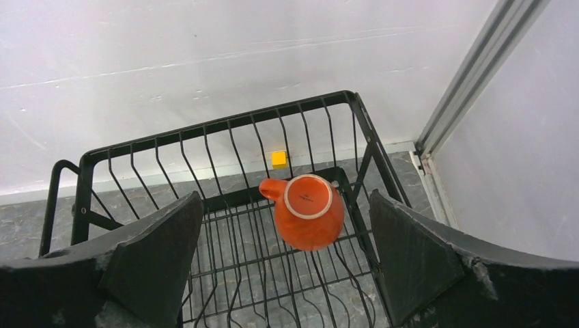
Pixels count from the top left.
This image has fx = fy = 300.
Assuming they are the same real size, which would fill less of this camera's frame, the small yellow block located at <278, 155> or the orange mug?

The small yellow block.

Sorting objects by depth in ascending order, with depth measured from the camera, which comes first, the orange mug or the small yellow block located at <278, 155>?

The orange mug.

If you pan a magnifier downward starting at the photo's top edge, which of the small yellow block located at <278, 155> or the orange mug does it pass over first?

The small yellow block.

